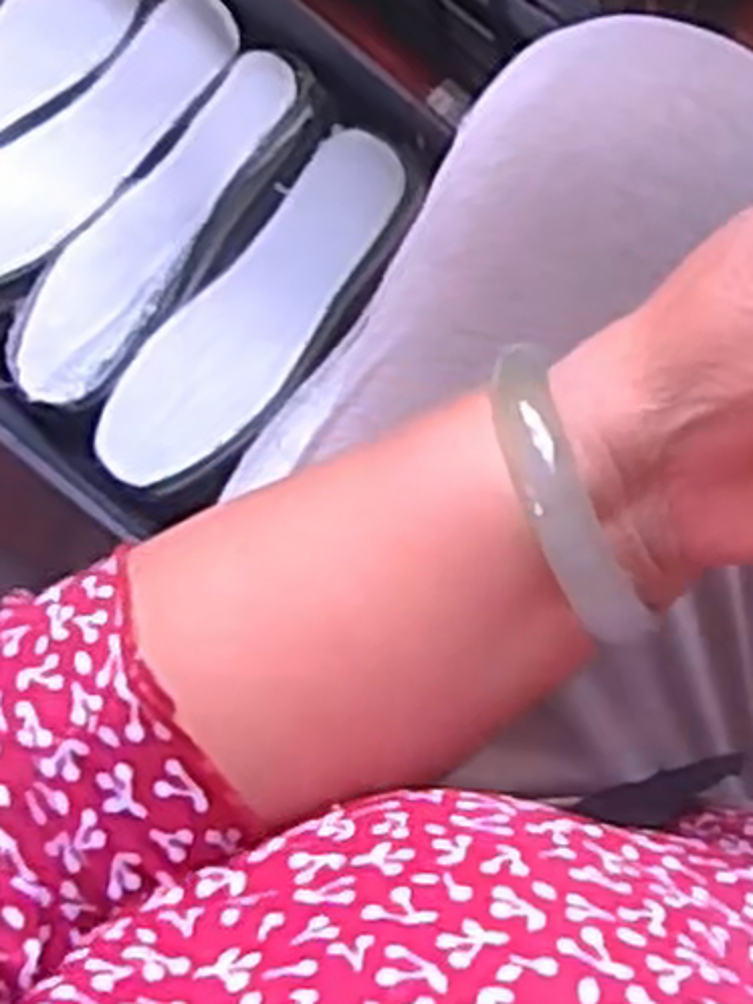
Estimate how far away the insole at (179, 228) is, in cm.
77.1
